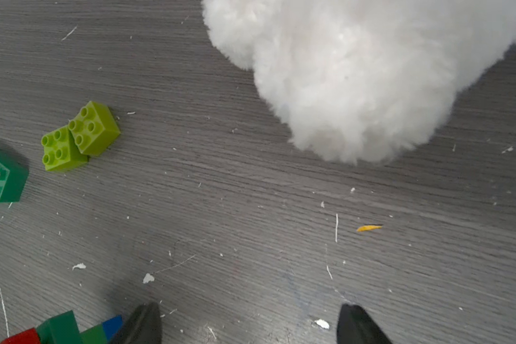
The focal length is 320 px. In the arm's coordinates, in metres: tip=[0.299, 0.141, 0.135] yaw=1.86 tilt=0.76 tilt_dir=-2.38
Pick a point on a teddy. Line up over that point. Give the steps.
Teddy: pixel (366, 20)
Spot straight below the gripper: (334, 258)
Error right in the picture: about 0.036 m
Error up in the picture: about 0.074 m
Picture right, in the arm's axes = (cos(yaw), sin(yaw)) = (cos(1.86), sin(1.86)) = (-0.285, 0.958)
Picture up, in the arm's axes = (-sin(yaw), cos(yaw)) = (-0.958, -0.285)
Move = error right * picture right + error up * picture up = 0.036 * (-0.285, 0.958) + 0.074 * (-0.958, -0.285) = (-0.081, 0.013) m
Goal = tip + move = (0.299, 0.141) + (-0.081, 0.013) = (0.218, 0.154) m
Distance to move = sqrt((-0.081)^2 + 0.013^2) = 0.082 m
Already lined up (within 0.02 m)? 0.082 >= 0.02, so no
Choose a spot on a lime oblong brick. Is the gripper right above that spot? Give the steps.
Lime oblong brick: pixel (94, 128)
Spot straight below the gripper: (334, 258)
Error right in the picture: about -0.191 m
Error up in the picture: about 0.089 m
Picture right, in the arm's axes = (cos(yaw), sin(yaw)) = (cos(1.86), sin(1.86)) = (-0.285, 0.958)
Picture up, in the arm's axes = (-sin(yaw), cos(yaw)) = (-0.958, -0.285)
Move = error right * picture right + error up * picture up = -0.191 * (-0.285, 0.958) + 0.089 * (-0.958, -0.285) = (-0.031, -0.208) m
Goal = tip + move = (0.299, 0.141) + (-0.031, -0.208) = (0.268, -0.067) m
Distance to move = sqrt((-0.031)^2 + (-0.208)^2) = 0.210 m
Lined up (within 0.02 m)? 0.210 >= 0.02, so no
